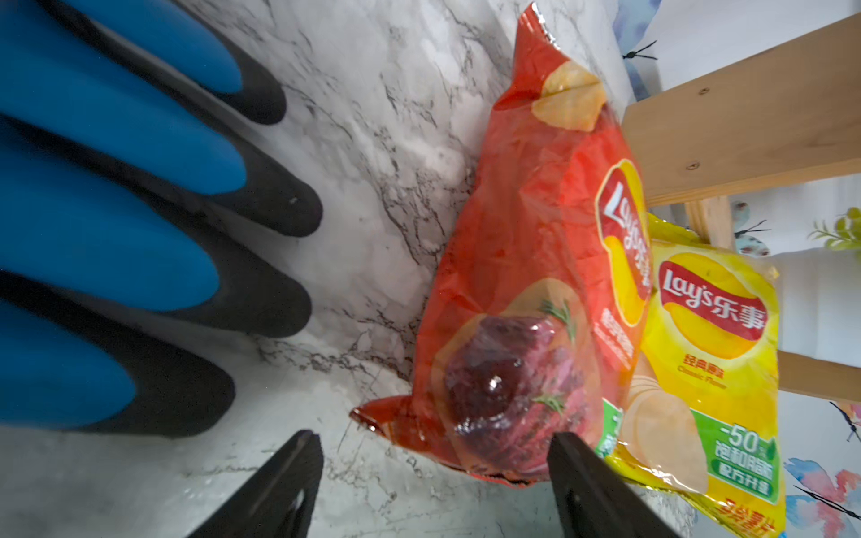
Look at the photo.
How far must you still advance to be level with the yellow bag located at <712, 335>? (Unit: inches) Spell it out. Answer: Four inches
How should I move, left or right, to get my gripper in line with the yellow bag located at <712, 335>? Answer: Right
